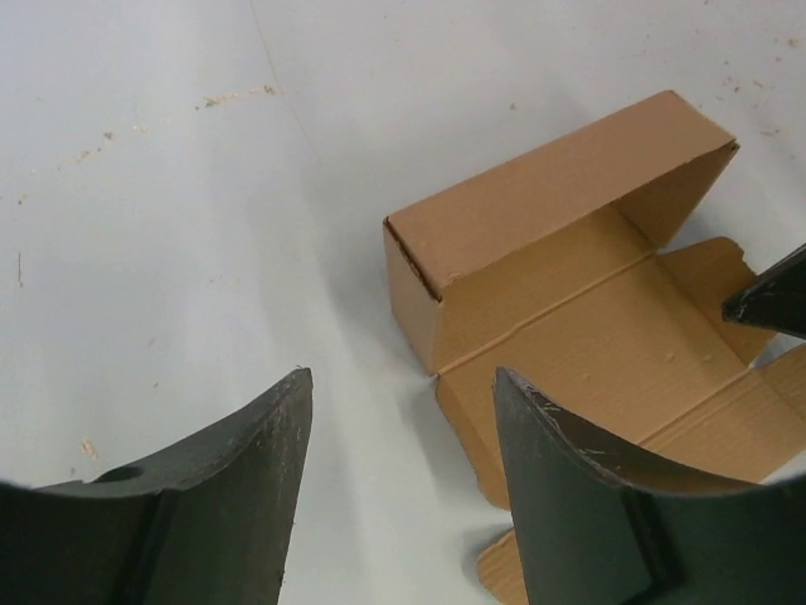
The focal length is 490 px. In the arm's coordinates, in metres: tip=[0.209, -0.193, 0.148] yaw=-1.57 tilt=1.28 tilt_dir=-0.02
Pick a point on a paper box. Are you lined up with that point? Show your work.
Paper box: pixel (567, 315)
Spot straight below the gripper: (390, 444)
Gap right in the picture ~ 0.111 m
Gap up in the picture ~ 0.079 m
Picture right, in the arm's axes = (cos(yaw), sin(yaw)) = (cos(-1.57), sin(-1.57)) = (0.001, -1.000)
Picture up, in the arm's axes = (-sin(yaw), cos(yaw)) = (1.000, 0.001)
Move = gap right * picture right + gap up * picture up = 0.111 * (0.001, -1.000) + 0.079 * (1.000, 0.001) = (0.079, -0.111) m
Target = tip + move = (0.209, -0.193) + (0.079, -0.111) = (0.288, -0.304) m
Distance to move = sqrt(0.079**2 + (-0.111)**2) = 0.136 m
Lined up (within 0.02 m)? 0.136 >= 0.02, so no
